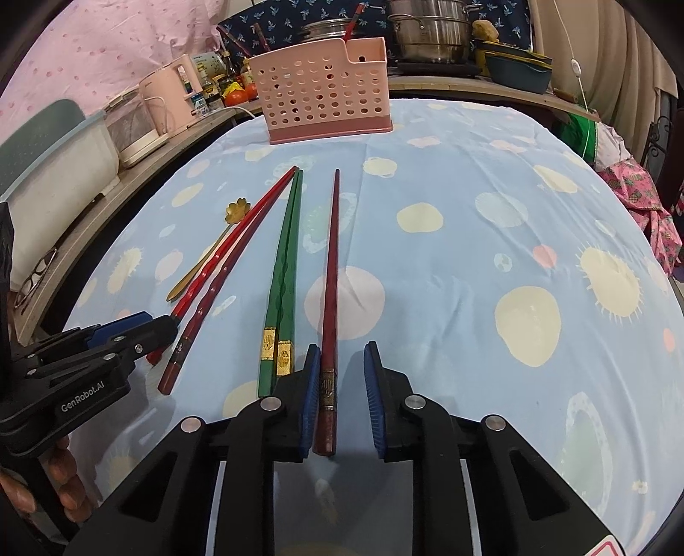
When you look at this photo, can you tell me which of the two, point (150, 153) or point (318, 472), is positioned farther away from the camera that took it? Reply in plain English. Comparing point (318, 472) and point (150, 153), the more distant object is point (150, 153).
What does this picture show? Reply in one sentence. A gripper reaches over a table with a spotted cloth, where several chopsticks and a small golden spoon lie in front of a perforated basket.
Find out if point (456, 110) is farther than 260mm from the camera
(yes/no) Yes.
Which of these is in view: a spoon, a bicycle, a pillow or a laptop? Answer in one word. Spoon
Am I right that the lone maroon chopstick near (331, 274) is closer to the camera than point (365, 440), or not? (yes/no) No.
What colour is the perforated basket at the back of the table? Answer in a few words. Pale pink.
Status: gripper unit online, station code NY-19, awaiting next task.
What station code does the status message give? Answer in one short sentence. The station code is NY-19.
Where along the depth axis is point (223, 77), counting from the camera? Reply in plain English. The camera sees point (223, 77) at a depth of 750mm.
